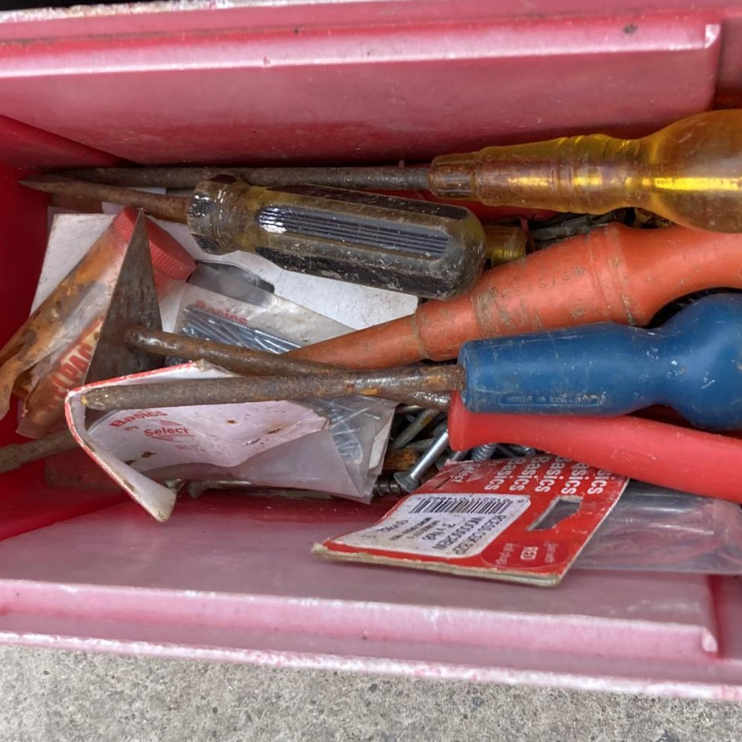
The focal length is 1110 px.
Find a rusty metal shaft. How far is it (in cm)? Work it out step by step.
Location: (275, 387)
Opposite edges: (82, 398), (463, 376)
Span in pixels = √((463 - 82)² + (398 - 376)²) = 382 px
True span ≈ 11.5 cm
Distance = focal length · true span / span in pixels = 1110 · 11.5 / 382 = 33.4 cm
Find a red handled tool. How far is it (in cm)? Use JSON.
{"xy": [705, 458], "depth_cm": 30.8}
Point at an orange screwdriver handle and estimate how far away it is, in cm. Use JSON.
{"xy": [673, 268], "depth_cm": 30.8}
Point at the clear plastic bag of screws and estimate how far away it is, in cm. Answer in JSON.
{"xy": [696, 536], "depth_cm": 30.6}
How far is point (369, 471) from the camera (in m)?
0.378
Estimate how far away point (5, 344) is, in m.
0.405
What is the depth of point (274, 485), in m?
0.385
